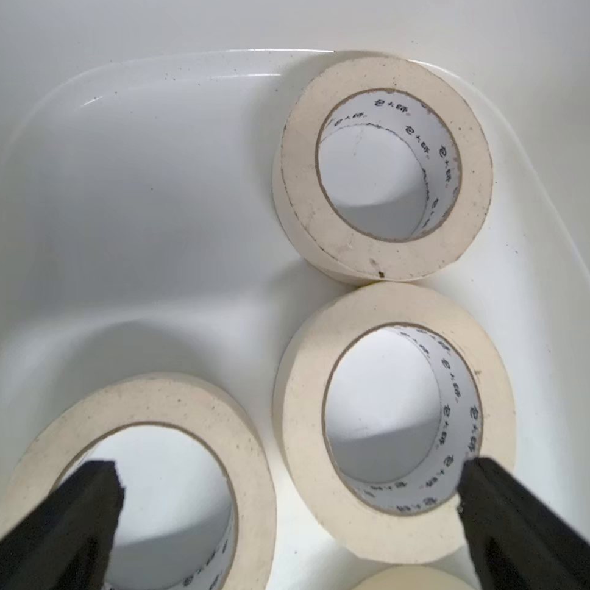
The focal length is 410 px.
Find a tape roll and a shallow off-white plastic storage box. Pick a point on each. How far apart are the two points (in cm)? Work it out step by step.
Tape roll: at (378, 91), depth ≈ 22.6 cm
Shallow off-white plastic storage box: at (49, 247), depth ≈ 21.7 cm
Gap in the image plane ≈ 19.4 cm
Depth gap = 22.6 − 21.7 = 0.9 cm
Total distance = √(gap in the image plane² + depth gap²) = √(19.4² + 0.9²) = 19.4 cm
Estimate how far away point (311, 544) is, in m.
0.21
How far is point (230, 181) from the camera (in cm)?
23.8
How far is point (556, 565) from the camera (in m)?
0.07
